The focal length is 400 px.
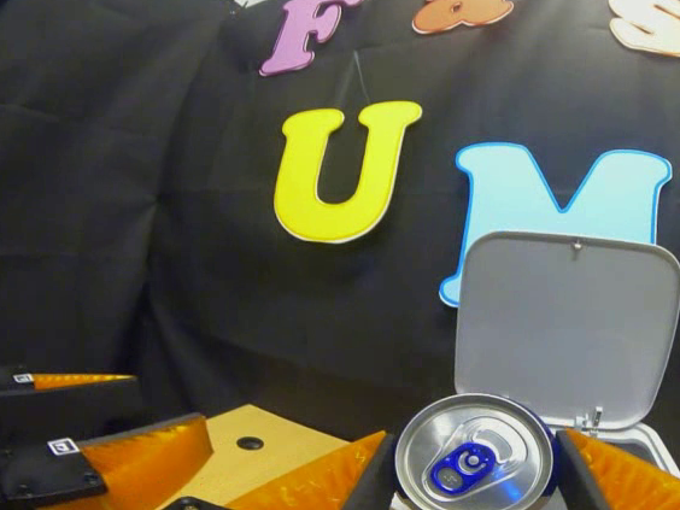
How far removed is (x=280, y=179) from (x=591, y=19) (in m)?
0.695

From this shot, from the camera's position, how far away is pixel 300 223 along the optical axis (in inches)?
28.39

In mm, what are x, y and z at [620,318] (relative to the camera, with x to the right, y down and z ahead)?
(222, 59, 243)

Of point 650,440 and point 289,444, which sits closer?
point 650,440

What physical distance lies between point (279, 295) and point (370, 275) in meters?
0.215

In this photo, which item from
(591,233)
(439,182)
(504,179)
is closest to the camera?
(591,233)

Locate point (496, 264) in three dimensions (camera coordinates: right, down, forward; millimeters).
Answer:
(125, 9, 290)

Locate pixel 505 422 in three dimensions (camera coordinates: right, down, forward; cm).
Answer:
(6.0, 7.5, 12.5)

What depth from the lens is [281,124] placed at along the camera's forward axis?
2.596 ft

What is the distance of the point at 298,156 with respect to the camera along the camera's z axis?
74.4cm

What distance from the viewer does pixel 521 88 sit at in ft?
1.744

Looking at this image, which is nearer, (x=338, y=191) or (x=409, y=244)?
(x=409, y=244)

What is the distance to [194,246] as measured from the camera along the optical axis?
876mm

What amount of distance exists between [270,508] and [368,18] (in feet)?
3.117

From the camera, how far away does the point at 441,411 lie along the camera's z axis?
0.458 ft

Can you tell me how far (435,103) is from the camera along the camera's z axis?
0.614m

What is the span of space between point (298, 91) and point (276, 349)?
0.620 metres

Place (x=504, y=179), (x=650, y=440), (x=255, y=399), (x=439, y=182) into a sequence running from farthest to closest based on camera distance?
(x=255, y=399) → (x=439, y=182) → (x=504, y=179) → (x=650, y=440)

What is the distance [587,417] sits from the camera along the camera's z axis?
0.271m

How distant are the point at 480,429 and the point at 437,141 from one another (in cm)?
56.9

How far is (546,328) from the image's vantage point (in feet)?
0.916

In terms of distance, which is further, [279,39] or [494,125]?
[279,39]

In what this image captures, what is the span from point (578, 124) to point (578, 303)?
0.387m
